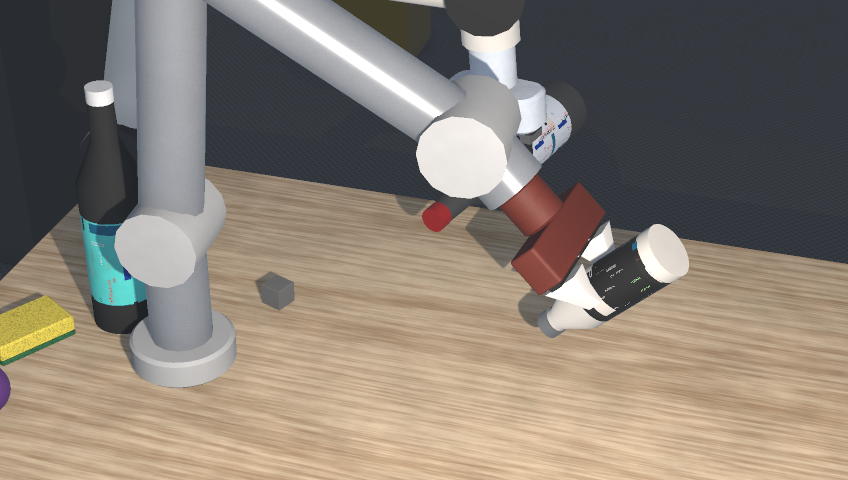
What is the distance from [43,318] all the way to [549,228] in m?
0.615

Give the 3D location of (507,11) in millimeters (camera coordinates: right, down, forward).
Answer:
(92, -252, 1473)

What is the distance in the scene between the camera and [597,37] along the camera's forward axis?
15.398 ft

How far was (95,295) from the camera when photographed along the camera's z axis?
60.80 inches

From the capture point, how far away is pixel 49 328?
152.8 centimetres

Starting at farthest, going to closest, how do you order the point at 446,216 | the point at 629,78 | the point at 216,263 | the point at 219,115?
1. the point at 629,78
2. the point at 219,115
3. the point at 216,263
4. the point at 446,216

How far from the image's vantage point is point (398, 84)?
1279mm

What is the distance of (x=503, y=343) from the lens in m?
1.556

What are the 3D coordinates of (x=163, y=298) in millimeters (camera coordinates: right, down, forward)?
(-281, 63, 1440)

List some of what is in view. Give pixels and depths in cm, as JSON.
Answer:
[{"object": "sponge", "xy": [33, 328], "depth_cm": 152.3}]

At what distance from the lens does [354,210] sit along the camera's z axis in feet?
5.934

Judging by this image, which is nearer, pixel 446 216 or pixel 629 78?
pixel 446 216

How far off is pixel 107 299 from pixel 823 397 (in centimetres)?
81.7

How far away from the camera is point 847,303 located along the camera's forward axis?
1636 millimetres

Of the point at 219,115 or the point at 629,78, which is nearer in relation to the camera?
the point at 219,115

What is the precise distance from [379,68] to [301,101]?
2.984m

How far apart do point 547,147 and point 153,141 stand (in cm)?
52.6

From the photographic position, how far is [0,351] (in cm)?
149.3
